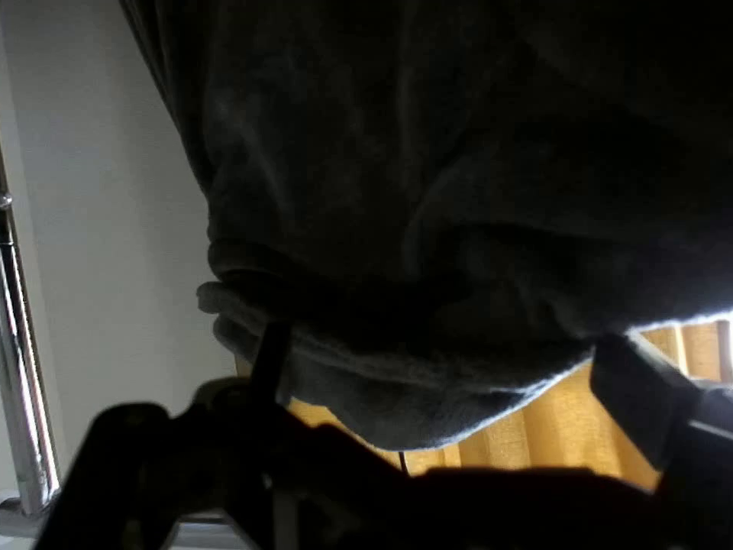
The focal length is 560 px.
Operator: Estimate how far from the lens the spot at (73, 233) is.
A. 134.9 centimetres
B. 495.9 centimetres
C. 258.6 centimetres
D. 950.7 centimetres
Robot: A.
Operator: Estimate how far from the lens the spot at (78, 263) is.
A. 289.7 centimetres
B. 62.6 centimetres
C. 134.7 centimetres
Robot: C.
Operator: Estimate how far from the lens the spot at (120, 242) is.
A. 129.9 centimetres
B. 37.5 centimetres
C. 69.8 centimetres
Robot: A.
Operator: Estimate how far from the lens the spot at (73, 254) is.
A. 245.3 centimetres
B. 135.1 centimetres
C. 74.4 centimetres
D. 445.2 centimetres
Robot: B.
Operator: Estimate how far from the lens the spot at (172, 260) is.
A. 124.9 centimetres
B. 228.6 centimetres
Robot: A.
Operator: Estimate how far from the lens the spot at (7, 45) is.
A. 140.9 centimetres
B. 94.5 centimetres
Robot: A.
